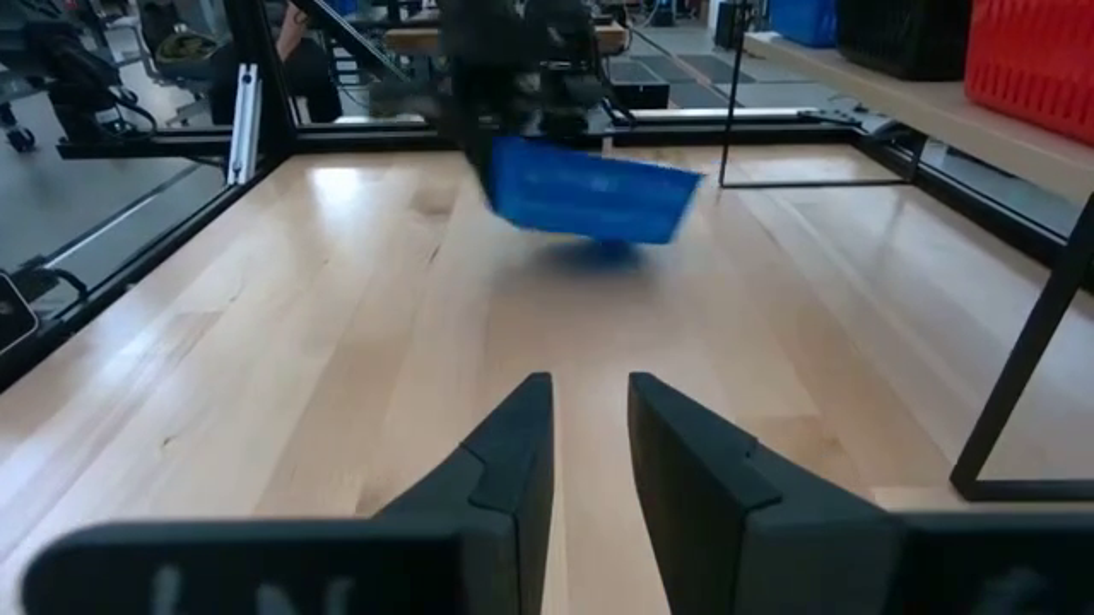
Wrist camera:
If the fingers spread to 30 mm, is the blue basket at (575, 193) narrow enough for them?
No.

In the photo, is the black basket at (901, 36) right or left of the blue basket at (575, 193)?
Right.

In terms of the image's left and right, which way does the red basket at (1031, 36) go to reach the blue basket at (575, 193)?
Left.

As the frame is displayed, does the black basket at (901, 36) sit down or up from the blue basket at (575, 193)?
Up.

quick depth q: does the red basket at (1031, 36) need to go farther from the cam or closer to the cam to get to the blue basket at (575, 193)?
Farther.

